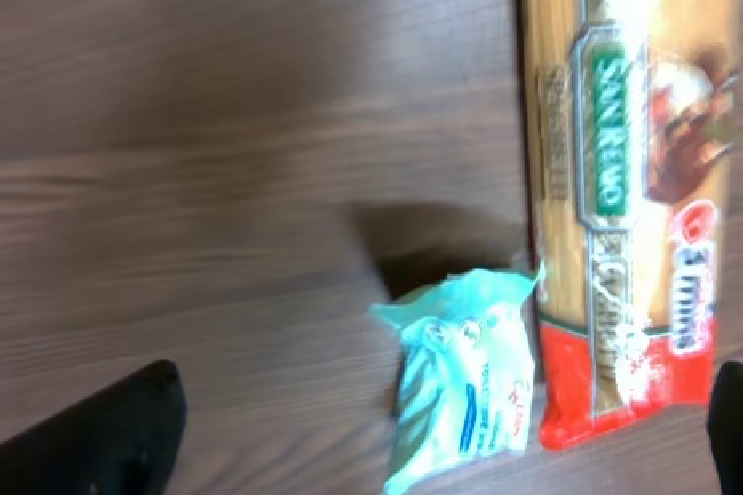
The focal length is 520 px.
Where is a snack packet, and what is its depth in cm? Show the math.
Location: (469, 367)
Opposite edges: (400, 384), (532, 375)
Size in the image = √((532 - 400)² + (384 - 375)²) = 132 px
Physical size ≈ 5.9 cm
Distance from the camera = focal length · physical size / size in the image = 520 · 5.9 / 132 = 23.2 cm
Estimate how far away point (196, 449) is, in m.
0.251
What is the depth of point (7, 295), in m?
0.212
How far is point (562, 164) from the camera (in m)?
0.204
